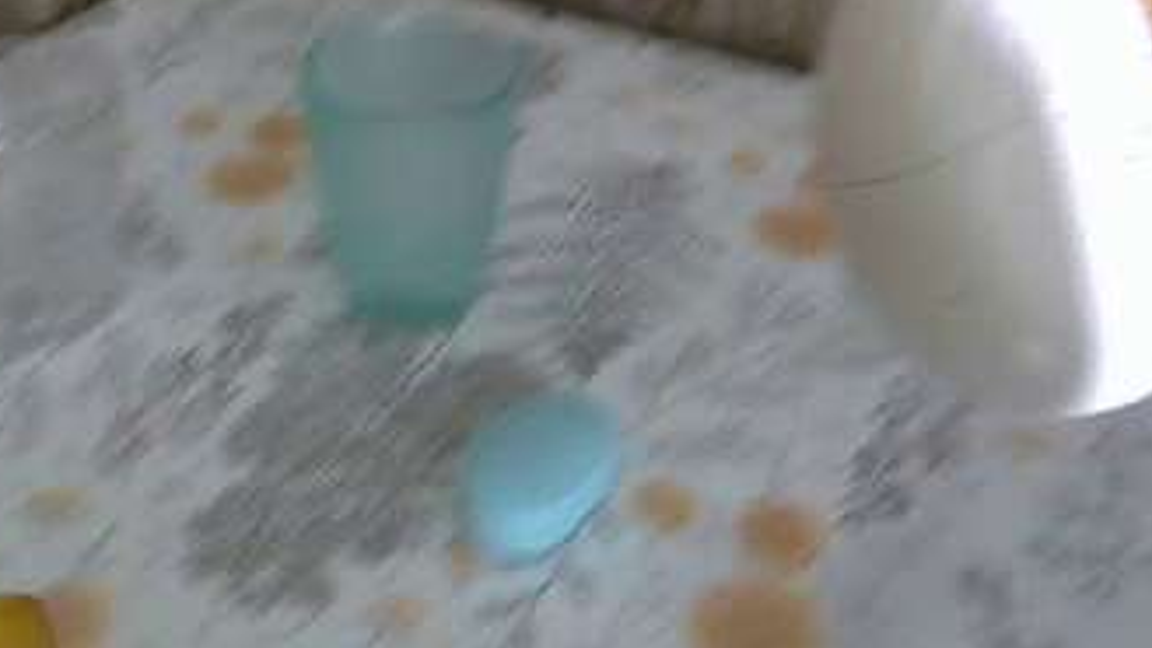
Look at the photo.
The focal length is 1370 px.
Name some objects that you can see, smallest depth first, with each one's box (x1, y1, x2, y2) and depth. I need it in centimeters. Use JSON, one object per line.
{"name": "light blue egg", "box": [459, 392, 623, 564], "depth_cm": 41.8}
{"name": "teal plastic cup", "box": [301, 14, 529, 326], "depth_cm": 45.4}

